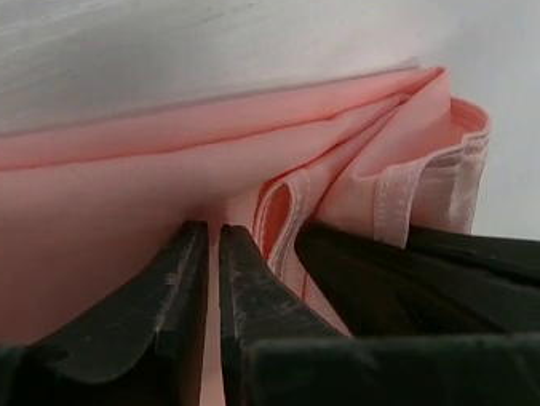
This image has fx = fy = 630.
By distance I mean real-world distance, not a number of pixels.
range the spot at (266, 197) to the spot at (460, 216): 5.0 cm
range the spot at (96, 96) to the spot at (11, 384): 9.5 cm
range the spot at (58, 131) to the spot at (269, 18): 5.8 cm
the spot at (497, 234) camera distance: 26.8 cm
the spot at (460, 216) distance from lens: 16.3 cm
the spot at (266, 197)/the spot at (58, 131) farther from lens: the spot at (266, 197)
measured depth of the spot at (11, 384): 4.0 cm
